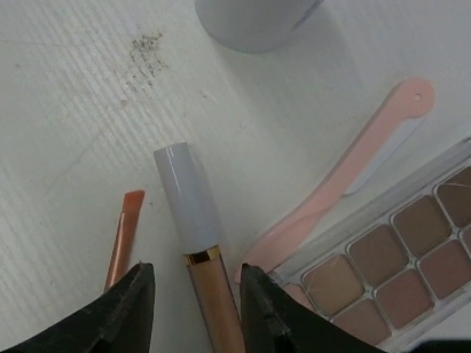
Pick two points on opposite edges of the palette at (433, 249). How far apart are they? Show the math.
True span: about 5.6 cm
Opposite edges: (393, 189), (468, 301)
Apparent span = sqrt((468 - 393)^2 + (301 - 189)^2) = 135 px
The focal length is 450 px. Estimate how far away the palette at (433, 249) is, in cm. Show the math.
Depth = focal length * true span / apparent span = 450 * 5.6 / 135 = 18.7 cm
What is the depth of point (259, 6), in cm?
13.3
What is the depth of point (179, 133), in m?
0.170
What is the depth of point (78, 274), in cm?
16.9
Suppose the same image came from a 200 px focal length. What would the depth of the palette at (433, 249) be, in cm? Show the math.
Depth = focal length * true span / apparent span = 200 * 5.6 / 135 = 8.3 cm
